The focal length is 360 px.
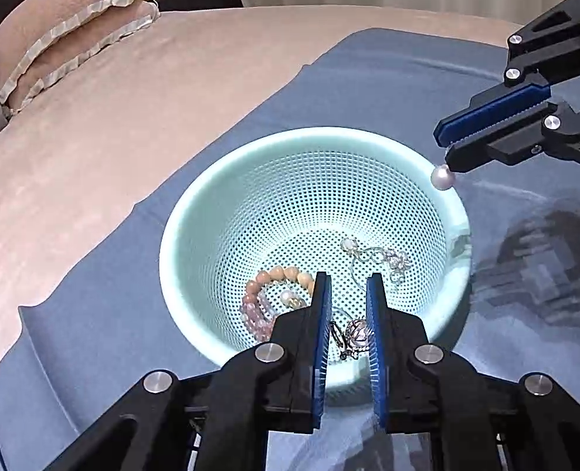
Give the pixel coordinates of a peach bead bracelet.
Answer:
(268, 288)

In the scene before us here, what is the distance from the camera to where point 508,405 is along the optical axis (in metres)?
0.06

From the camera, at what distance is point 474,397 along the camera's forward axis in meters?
0.06

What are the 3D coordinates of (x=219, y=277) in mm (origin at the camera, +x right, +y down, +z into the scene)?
(-51, 30, 254)

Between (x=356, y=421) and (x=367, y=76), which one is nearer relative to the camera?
(x=356, y=421)

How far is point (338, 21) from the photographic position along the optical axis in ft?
2.07

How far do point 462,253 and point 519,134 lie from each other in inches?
3.44

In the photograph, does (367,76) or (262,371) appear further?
(367,76)

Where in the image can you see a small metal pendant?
[356, 333]

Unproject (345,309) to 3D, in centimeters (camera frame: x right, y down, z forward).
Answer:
(3.8, 5.3, 24.9)

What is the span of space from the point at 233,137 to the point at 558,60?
35.9cm

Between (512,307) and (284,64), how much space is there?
48.0 cm

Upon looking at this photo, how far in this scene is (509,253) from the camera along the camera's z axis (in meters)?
0.24

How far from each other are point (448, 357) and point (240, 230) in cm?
21.6

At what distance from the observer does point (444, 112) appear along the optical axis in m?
0.37

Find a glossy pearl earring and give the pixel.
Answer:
(442, 178)

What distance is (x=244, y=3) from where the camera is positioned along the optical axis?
137.5 cm

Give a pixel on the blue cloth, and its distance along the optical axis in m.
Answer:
(124, 282), 0.307 m

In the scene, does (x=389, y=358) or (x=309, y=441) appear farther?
(x=309, y=441)

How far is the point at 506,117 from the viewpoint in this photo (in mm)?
128

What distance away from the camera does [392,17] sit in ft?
2.00

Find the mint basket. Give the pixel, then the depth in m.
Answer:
(206, 223), 0.250 m
